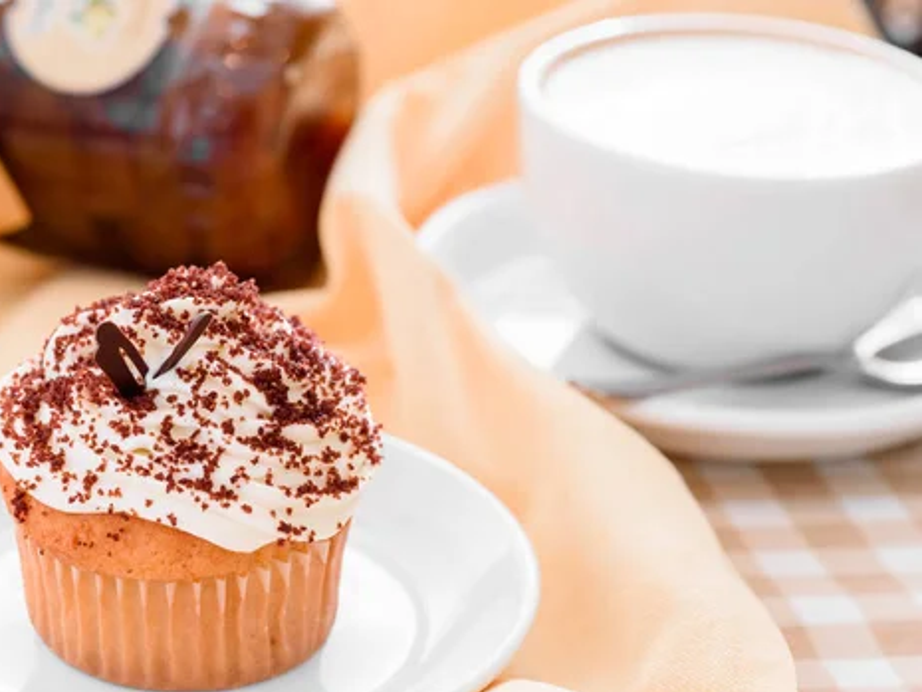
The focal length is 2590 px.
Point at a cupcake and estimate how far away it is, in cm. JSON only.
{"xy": [183, 482], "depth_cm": 50.4}
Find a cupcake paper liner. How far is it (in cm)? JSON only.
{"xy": [185, 617], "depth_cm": 52.2}
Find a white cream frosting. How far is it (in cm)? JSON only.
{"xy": [191, 421], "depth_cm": 51.2}
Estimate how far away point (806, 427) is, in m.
0.60
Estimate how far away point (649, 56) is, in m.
0.66
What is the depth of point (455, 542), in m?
0.56
